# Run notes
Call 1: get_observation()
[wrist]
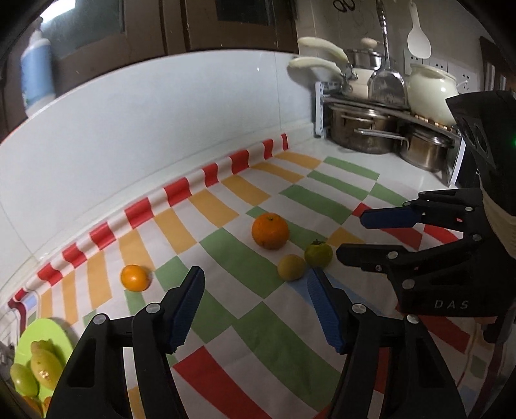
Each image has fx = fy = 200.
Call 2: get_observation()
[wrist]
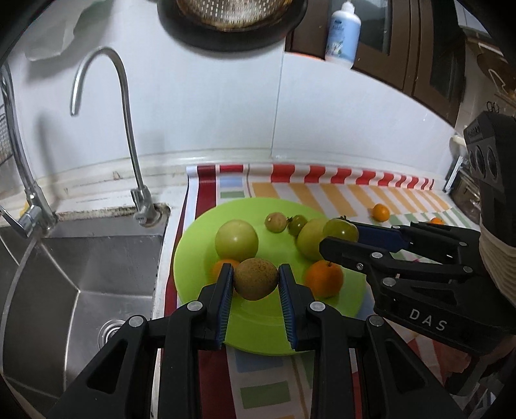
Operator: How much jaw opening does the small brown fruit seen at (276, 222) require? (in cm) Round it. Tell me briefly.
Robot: 3 cm
